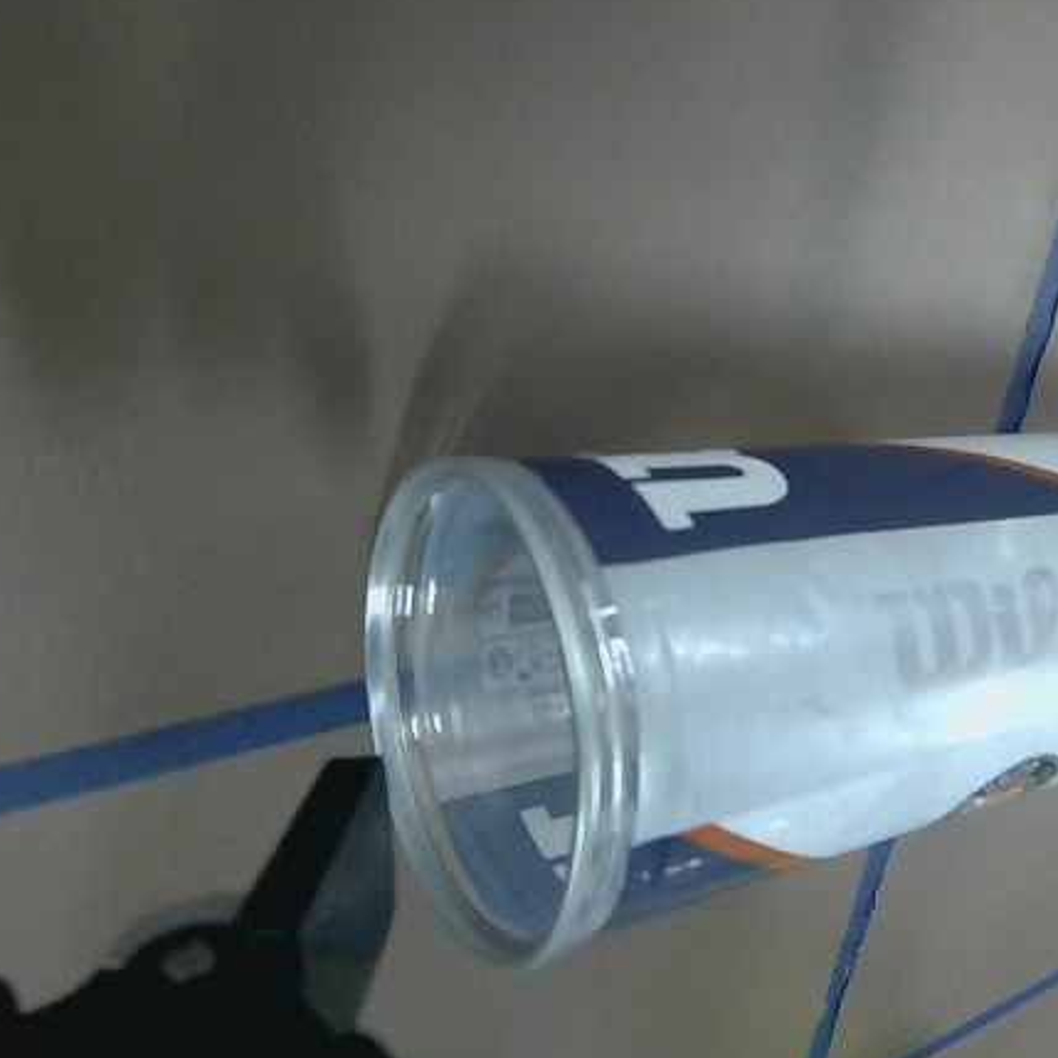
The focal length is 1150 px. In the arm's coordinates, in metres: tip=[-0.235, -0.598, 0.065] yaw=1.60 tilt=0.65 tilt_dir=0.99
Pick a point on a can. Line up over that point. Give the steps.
Can: at (667, 679)
Where the gripper would land: (728, 765)
Offset right in the picture ≈ -0.006 m
Offset up in the picture ≈ 0.014 m
Picture right, in the arm's axes = (cos(yaw), sin(yaw)) = (cos(1.60), sin(1.60)) = (-0.029, 1.000)
Picture up, in the arm's axes = (-sin(yaw), cos(yaw)) = (-1.000, -0.029)
Move = offset right · picture right + offset up · picture up = -0.006 · (-0.029, 1.000) + 0.014 · (-1.000, -0.029) = (-0.014, -0.006) m
Target = tip + move = (-0.235, -0.598) + (-0.014, -0.006) = (-0.249, -0.604) m
Distance to move = √((-0.014)² + (-0.006)²) = 0.015 m
Lined up before moving (within 0.02 m)? 0.015 < 0.02, so yes
